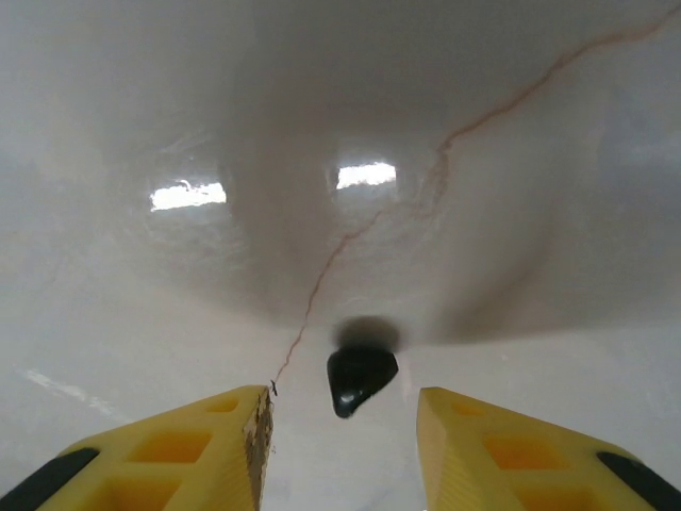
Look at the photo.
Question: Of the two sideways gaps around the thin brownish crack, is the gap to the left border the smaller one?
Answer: No.

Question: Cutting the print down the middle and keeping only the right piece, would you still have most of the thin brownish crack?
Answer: Yes.

